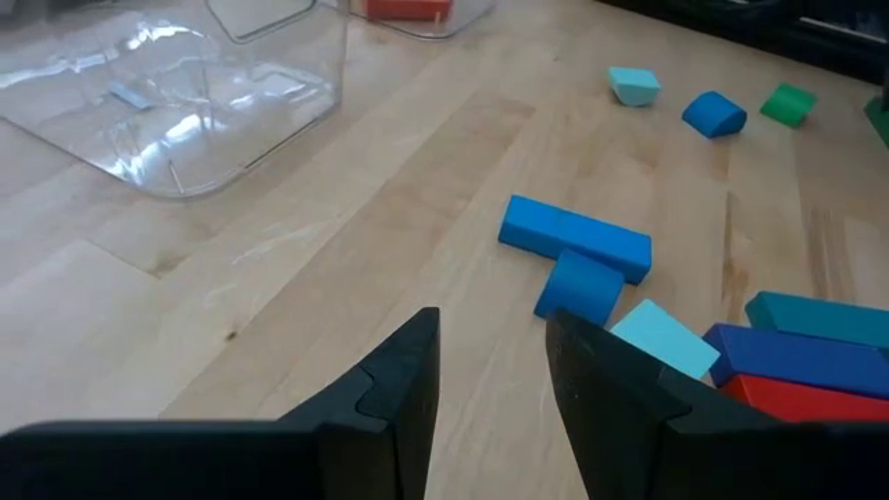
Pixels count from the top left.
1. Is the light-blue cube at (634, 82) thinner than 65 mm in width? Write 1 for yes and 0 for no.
1
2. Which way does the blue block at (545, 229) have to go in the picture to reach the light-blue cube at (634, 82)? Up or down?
up
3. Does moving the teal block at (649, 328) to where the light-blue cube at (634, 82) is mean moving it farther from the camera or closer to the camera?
farther
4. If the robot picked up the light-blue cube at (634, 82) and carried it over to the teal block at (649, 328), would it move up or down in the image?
down
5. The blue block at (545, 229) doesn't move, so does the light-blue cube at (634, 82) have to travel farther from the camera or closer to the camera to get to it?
closer
